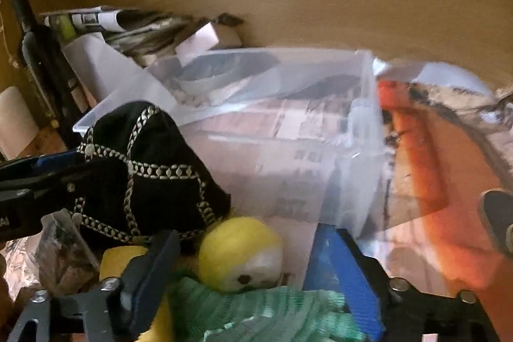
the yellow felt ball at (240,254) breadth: 0.046 meters
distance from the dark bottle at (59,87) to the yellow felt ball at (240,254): 0.365 meters
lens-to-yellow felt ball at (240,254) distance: 0.121 meters
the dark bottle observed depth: 0.288 meters
